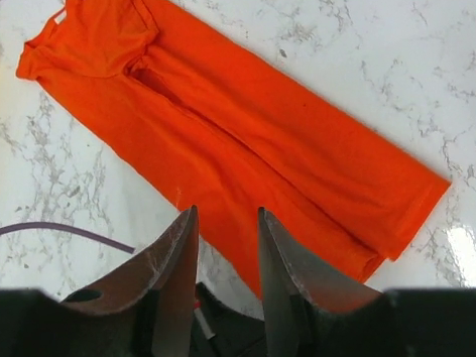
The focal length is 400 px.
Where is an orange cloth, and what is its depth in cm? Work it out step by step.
Pixel: (225, 134)
Endpoints: (173, 203), (265, 62)
Span in the image = √((265 - 173)² + (203 - 62)²) = 168 px
Physical span ≈ 20.1 cm
Depth = focal length · physical span / span in the image = 400 · 20.1 / 168 = 47.9 cm
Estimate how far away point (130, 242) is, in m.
0.518
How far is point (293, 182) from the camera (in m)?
0.416
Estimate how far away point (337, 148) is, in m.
0.402
